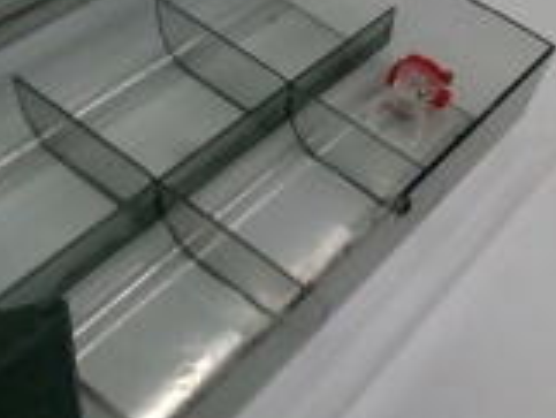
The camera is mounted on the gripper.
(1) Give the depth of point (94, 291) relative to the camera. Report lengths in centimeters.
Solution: about 22.1 cm
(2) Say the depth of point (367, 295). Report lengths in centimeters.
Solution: about 22.9 cm
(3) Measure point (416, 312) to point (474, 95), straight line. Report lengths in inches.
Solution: about 3.7 in
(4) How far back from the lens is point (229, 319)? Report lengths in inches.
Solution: about 8.6 in
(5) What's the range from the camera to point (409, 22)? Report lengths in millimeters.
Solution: about 279 mm
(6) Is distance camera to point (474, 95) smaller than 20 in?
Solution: yes
